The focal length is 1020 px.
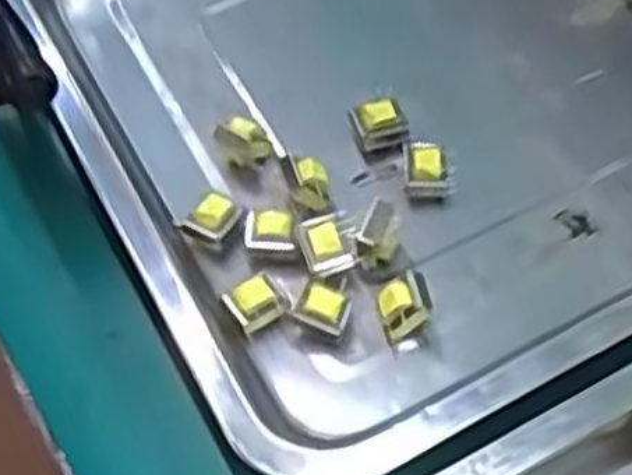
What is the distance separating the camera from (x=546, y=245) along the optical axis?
1.248ft

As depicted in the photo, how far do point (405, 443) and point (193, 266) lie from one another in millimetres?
114

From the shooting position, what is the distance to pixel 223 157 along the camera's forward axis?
1.352 ft

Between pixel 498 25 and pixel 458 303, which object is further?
pixel 498 25

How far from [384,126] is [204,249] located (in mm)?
85

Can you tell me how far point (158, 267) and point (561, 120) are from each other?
0.18 m

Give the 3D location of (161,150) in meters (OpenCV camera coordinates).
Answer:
(-0.062, -0.034, 0.427)

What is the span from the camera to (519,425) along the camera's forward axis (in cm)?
32.8

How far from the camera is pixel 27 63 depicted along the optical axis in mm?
362

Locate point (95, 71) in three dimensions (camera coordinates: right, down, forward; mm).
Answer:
(-92, -68, 452)

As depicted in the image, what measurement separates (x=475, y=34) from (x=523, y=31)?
0.02 m

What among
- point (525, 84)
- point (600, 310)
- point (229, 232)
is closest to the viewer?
point (600, 310)

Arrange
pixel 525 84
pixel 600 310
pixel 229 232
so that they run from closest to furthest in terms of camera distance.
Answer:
pixel 600 310, pixel 229 232, pixel 525 84

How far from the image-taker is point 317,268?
0.37 m

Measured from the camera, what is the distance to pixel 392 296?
35.6 cm

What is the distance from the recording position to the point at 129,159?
40.7cm

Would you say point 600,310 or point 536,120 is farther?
point 536,120

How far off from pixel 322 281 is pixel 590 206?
0.11m

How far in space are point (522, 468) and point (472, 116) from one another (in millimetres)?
159

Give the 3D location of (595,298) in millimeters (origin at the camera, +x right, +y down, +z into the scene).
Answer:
(98, 21, 353)

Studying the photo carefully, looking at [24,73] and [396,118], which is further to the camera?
[396,118]

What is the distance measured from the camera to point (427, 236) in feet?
1.28

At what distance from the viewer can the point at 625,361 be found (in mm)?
336
